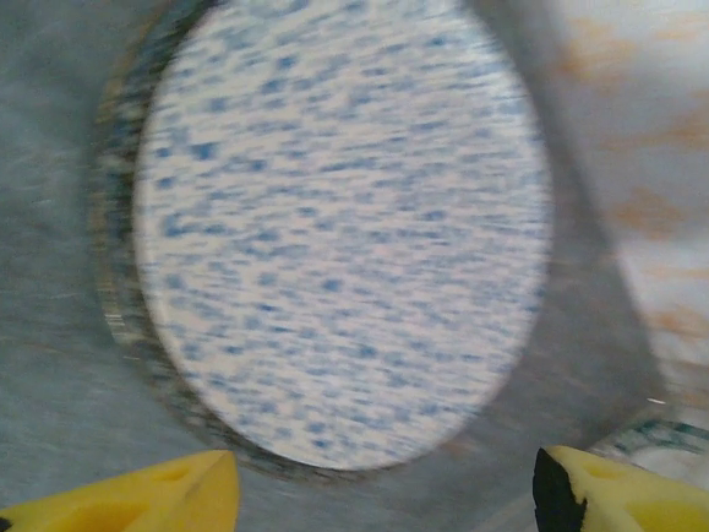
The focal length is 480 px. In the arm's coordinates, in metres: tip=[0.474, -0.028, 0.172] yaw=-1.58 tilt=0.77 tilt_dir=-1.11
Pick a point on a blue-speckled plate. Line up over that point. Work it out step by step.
Blue-speckled plate: pixel (342, 202)
Where the gripper would land: (180, 354)
Error right in the image ≈ 0.080 m
Error up in the image ≈ 0.061 m
Image right, in the arm's axes = (cos(yaw), sin(yaw)) = (cos(-1.58), sin(-1.58)) = (-0.009, -1.000)
Image up, in the arm's axes = (-sin(yaw), cos(yaw)) = (1.000, -0.009)
Move = error right × image right + error up × image up = 0.080 × (-0.009, -1.000) + 0.061 × (1.000, -0.009) = (0.060, -0.081) m
Target = tip + move = (0.474, -0.028) + (0.060, -0.081) = (0.534, -0.109) m
Length of the move = √(0.060² + (-0.081)²) = 0.101 m
Lined up to begin with (within 0.02 m)? 0.101 ≥ 0.02, so no
